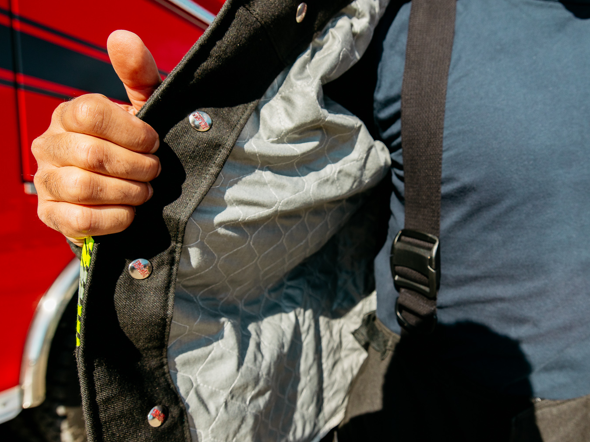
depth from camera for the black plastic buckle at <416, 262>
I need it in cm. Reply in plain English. The black plastic buckle at <416, 262> sits 45.2 centimeters from the camera.
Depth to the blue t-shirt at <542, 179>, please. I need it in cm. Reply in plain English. The z-distance from the camera to the blue t-shirt at <542, 179> is 43.9 centimeters.
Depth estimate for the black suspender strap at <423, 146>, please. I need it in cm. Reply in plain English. From where the picture was taken, the black suspender strap at <423, 146> is about 43.8 centimeters away.
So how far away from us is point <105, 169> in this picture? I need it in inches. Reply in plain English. From the viewpoint of this photo, point <105, 169> is 12.1 inches away.
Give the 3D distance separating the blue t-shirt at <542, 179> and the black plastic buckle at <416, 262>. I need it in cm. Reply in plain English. The distance of the blue t-shirt at <542, 179> from the black plastic buckle at <416, 262> is about 14.6 centimeters.
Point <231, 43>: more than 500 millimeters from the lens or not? Nope.
